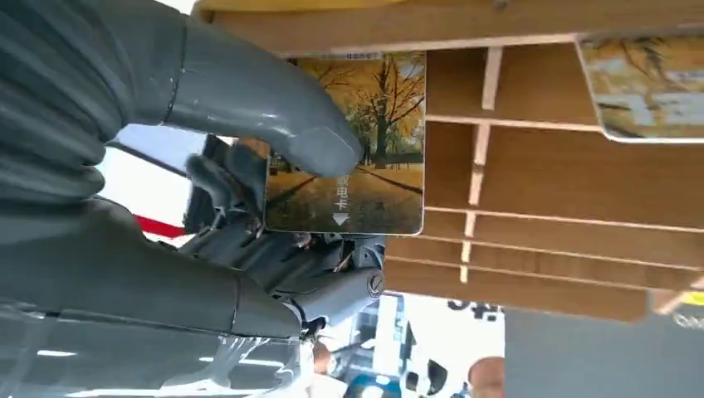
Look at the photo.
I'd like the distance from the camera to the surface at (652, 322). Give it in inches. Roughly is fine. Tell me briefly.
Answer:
In camera coordinates, the surface at (652, 322) has a depth of 14 inches.
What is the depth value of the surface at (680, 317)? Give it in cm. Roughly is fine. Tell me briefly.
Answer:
In camera coordinates, the surface at (680, 317) has a depth of 34 centimetres.
